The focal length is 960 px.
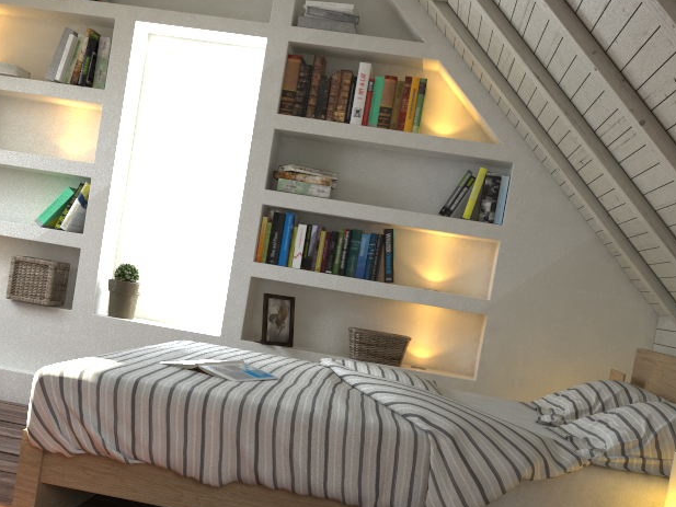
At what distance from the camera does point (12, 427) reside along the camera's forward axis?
3710mm

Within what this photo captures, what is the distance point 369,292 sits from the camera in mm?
4185

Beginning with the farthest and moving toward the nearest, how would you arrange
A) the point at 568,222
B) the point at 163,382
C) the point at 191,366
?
the point at 568,222 → the point at 191,366 → the point at 163,382

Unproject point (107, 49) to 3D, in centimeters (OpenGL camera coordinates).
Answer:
(-104, 91, -437)

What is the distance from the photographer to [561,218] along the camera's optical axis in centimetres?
413

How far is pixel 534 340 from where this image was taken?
4116 mm

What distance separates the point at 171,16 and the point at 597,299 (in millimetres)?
2216

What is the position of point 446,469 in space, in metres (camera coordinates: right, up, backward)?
(0.25, -0.50, -2.23)

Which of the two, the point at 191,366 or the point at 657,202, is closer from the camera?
the point at 191,366

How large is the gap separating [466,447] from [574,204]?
2.06m

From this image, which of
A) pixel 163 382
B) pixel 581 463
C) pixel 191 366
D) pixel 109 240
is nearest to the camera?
pixel 581 463

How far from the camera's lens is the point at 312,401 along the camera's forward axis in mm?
2474

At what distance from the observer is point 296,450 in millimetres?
2310

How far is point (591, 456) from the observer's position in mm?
2344

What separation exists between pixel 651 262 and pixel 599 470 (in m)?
1.40

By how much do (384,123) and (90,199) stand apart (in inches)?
53.3

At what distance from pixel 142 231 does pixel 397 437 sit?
2591 millimetres

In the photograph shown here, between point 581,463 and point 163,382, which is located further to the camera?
point 163,382

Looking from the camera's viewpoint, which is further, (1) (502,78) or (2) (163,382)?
(1) (502,78)

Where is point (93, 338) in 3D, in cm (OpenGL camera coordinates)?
(-111, -39, -429)

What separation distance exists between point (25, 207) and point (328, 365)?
197cm

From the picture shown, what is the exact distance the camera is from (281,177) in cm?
427

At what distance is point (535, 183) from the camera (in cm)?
414
